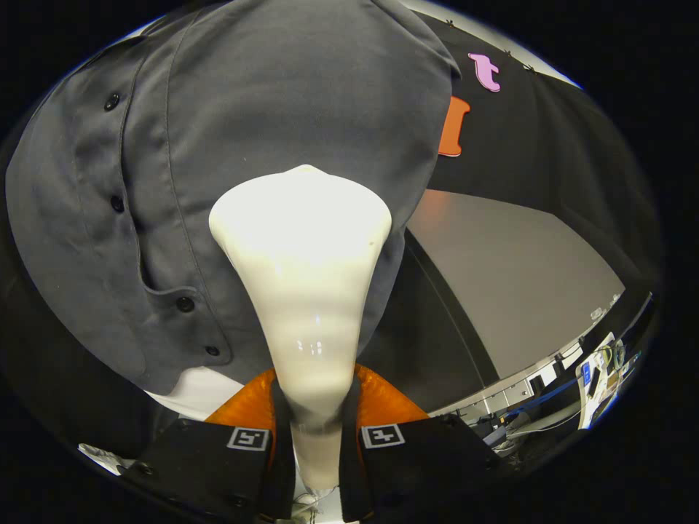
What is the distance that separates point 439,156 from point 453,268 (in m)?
0.874

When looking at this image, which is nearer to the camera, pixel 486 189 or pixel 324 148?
pixel 324 148

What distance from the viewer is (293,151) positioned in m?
0.120

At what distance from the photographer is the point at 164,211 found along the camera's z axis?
4.69 inches

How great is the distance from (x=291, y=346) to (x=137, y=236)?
142 millimetres

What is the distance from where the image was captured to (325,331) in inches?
4.22

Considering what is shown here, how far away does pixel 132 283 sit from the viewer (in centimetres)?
13.3

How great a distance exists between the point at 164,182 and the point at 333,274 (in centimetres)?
12.5

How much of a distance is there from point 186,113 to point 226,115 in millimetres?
27

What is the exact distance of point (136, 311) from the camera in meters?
0.147

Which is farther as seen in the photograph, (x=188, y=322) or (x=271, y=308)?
(x=188, y=322)

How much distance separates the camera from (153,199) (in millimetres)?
112

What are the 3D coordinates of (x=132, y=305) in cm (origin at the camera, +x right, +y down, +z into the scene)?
(-19.1, 4.3, 14.3)

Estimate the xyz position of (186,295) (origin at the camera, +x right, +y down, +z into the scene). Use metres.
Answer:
(-0.125, 0.030, 0.153)

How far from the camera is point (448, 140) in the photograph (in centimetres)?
79.6

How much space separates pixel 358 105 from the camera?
0.113m

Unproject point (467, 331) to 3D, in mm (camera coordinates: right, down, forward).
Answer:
(82, 53, 143)

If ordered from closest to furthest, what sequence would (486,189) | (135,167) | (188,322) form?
1. (135,167)
2. (188,322)
3. (486,189)

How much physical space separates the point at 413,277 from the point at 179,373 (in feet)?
0.953

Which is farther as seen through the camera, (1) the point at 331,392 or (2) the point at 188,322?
(2) the point at 188,322

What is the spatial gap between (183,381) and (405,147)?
1.208 ft

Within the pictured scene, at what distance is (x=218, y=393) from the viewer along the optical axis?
23.4cm

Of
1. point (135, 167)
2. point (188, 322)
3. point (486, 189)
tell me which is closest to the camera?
point (135, 167)
